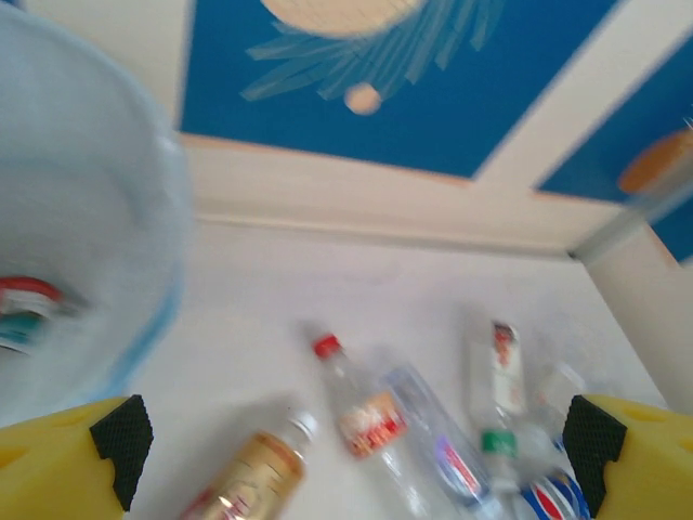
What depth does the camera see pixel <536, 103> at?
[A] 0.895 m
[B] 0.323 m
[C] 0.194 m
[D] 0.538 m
D
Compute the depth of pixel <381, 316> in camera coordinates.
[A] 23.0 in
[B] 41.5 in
A
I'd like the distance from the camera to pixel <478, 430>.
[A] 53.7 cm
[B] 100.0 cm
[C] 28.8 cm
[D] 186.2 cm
A
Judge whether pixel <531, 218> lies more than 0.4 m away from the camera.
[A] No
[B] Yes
B
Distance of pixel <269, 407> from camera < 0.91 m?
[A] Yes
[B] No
A
